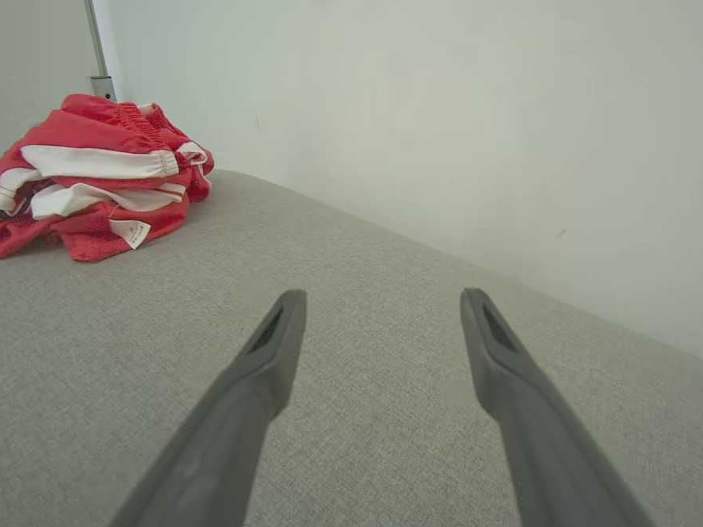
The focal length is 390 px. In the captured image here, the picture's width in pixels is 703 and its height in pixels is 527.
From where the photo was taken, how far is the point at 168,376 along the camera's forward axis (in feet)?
0.761

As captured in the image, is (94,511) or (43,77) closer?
(94,511)

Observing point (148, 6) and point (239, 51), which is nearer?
point (239, 51)

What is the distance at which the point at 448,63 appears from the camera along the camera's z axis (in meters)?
0.475

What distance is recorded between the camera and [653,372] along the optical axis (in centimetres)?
25.5

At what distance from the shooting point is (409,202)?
0.593 metres

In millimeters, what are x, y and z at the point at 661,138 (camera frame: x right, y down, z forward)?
(316, -128, 360)

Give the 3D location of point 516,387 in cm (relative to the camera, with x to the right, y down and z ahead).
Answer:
(3.2, 2.4, 7.3)

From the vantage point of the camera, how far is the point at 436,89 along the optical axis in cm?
49.9

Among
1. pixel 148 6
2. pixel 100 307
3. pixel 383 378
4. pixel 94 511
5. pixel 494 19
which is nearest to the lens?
pixel 94 511

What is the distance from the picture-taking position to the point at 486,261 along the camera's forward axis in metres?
0.545

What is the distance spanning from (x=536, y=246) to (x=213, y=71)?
68.7 centimetres

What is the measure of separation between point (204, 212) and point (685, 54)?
0.496 m

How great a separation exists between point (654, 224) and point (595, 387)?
263mm

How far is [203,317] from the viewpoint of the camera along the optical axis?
273 mm

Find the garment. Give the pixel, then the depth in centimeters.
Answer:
(78,181), 32.8 centimeters

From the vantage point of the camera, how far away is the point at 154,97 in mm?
959

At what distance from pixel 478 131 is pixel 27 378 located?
486 mm
